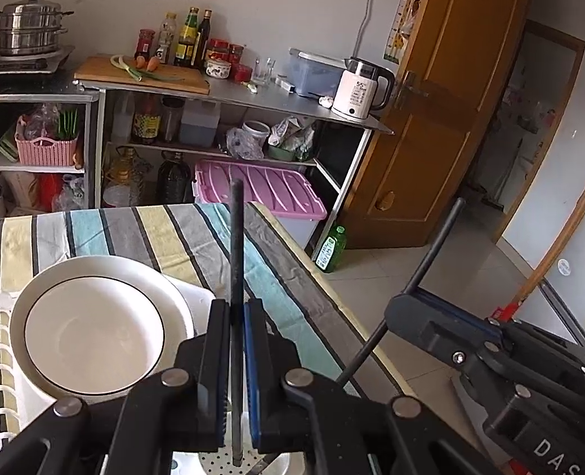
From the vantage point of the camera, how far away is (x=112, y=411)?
6.8 cm

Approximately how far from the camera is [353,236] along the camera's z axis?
1.845 metres

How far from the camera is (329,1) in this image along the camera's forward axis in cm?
134.0

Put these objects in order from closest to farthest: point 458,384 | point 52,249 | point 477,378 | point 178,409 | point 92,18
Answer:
point 178,409 → point 477,378 → point 52,249 → point 92,18 → point 458,384

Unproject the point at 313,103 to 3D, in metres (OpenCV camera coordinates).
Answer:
(0.100, -0.547, 1.350)

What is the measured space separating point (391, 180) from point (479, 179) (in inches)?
94.35

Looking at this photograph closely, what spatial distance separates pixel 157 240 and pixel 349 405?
426mm

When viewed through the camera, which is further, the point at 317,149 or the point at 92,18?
the point at 317,149

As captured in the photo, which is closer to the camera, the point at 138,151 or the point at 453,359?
the point at 453,359

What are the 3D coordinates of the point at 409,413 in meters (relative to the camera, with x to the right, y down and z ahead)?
(0.028, 0.040, 0.069)

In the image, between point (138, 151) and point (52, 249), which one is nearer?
point (52, 249)

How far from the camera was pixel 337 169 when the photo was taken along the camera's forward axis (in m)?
1.596

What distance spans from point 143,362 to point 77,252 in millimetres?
224

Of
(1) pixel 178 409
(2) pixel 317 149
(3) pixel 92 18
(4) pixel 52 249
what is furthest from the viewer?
(2) pixel 317 149

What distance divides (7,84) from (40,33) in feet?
0.706

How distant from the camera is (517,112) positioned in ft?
10.193

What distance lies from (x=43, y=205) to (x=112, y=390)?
4.512 feet

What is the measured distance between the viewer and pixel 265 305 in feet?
1.402

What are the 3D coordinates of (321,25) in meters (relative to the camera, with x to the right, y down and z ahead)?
(0.169, -0.984, 1.405)

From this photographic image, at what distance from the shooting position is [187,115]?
1326 mm

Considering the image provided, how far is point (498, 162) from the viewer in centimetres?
340.9

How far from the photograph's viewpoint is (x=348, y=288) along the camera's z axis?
164.2 cm

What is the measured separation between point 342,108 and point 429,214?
42.03 inches
